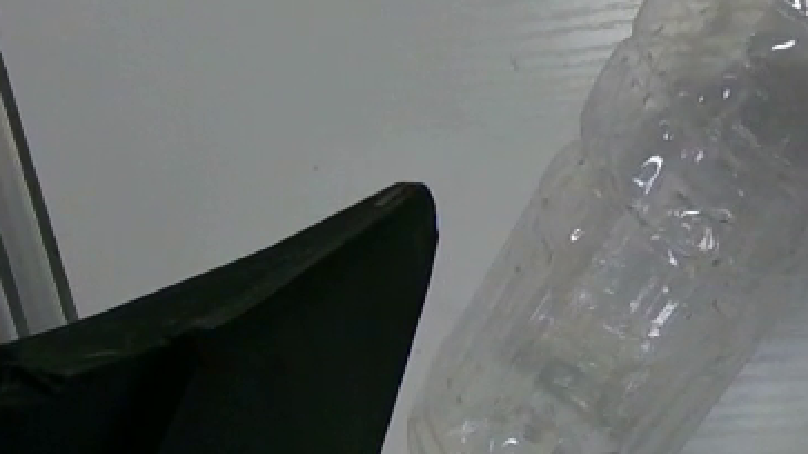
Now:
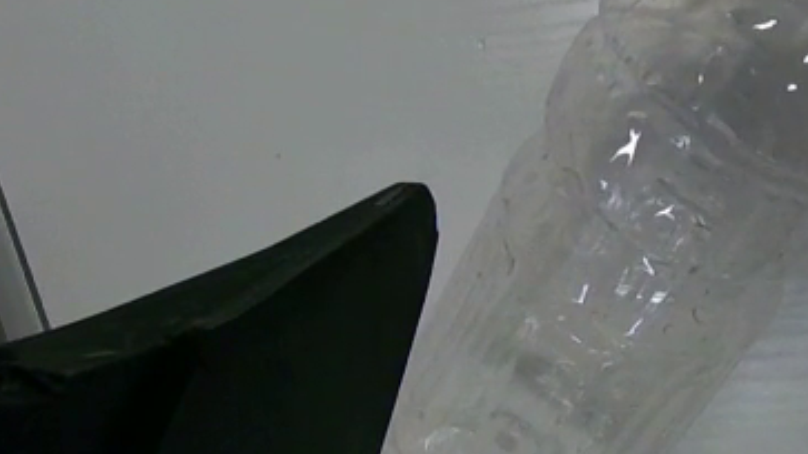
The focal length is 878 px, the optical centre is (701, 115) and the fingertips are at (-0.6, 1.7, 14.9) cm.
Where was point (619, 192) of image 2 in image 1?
[650, 192]
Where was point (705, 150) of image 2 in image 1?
[729, 154]
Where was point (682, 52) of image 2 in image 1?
[710, 68]
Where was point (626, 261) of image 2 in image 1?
[654, 254]
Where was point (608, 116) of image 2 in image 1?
[641, 125]
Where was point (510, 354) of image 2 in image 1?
[544, 343]
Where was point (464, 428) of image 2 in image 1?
[497, 413]
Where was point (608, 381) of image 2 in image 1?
[635, 368]
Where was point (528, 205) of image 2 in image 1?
[565, 205]
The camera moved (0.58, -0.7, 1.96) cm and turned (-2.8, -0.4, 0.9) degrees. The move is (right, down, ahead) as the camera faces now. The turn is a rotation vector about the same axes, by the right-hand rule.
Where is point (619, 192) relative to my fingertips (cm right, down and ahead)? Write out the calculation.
In image 1: (650, 192)
Lens distortion: small
Corrected for the turn = (650, 192) rotated by (2.8, 0.4, -0.9) degrees = (657, 150)
Disparity in y = 150 − 192 = -42 px
Pixels from centre = 150 − 115 = 35 px
Depth = (focal length × move down − pixels from centre × move ahead) / disparity = (878 × (-0.7) − 35 × 1.96) / (-42) = (-614.6 − 68.6) / (-42) = -683.2 / (-42) = 16.3 cm
Right of the camera = (x − centre x) × depth / focal length = (619 − 701) × 16.3 / 878 = -1.5 cm
Down from the camera = (y − centre y) × depth / focal length = (192 − 115) × 16.3 / 878 = 1.4 cm
From the fingertips = (right, down, depth) − fingertips = (-1.5, 1.4, 16.3) − (-0.6, 1.7, 14.9) = (-0.9, -0.3, 1.4) cm
Is that point where the fingertips would close? maybe
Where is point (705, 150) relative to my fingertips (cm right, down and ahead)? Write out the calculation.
In image 1: (729, 154)
Lens distortion: small
Corrected for the turn = (729, 154) rotated by (2.8, 0.4, -0.9) degrees = (735, 111)
Disparity in y = 111 − 150 = -39 px
Pixels from centre = 111 − 115 = -4 px
Depth = (focal length × move down − pixels from centre × move ahead) / disparity = (878 × (-0.7) − (-4) × 1.96) / (-39) = (-614.6 − (-7.84)) / (-39) = -606.76 / (-39) = 15.6 cm
Right of the camera = (x − centre x) × depth / focal length = (705 − 701) × 15.6 / 878 = 0.1 cm
Down from the camera = (y − centre y) × depth / focal length = (150 − 115) × 15.6 / 878 = 0.6 cm
From the fingertips = (right, down, depth) − fingertips = (0.1, 0.6, 15.6) − (-0.6, 1.7, 14.9) = (0.7, -1.1, 0.7) cm
Is that point where the fingertips would close? maybe
